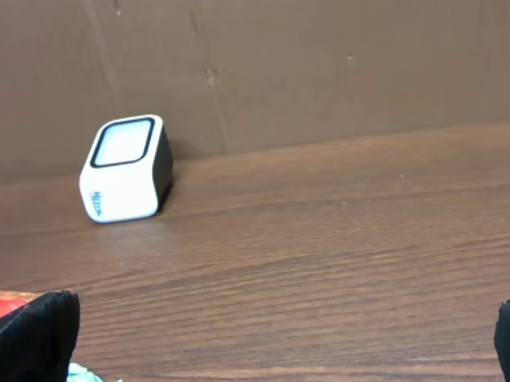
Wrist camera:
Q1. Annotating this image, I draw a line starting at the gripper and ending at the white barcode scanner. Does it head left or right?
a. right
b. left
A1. b. left

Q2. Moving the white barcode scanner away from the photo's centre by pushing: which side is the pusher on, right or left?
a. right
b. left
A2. a. right

